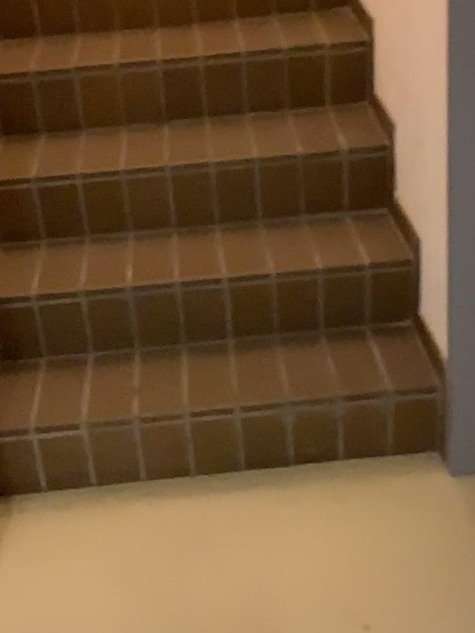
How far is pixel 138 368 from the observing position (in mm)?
2573

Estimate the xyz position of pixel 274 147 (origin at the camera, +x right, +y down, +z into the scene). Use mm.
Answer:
(88, -400, 2818)

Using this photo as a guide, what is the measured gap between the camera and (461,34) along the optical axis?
7.27 feet

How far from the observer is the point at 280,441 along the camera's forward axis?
8.14ft

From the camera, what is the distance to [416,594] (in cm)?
215

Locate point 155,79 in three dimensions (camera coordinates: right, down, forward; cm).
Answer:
(-20, -59, 297)

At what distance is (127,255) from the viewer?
271 centimetres

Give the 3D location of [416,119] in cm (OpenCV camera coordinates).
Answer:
(37, -41, 246)

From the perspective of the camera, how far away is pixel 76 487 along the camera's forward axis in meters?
2.49

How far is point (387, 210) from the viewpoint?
2.83 m

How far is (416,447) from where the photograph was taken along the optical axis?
2.53 m

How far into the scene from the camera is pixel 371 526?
7.69 ft
